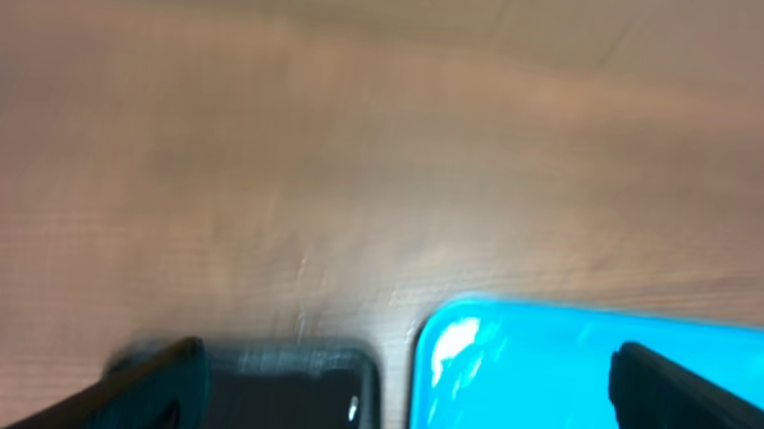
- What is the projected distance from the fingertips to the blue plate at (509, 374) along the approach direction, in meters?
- 0.190m.
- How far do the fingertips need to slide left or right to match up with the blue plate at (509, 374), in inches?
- 3.4in to the right.
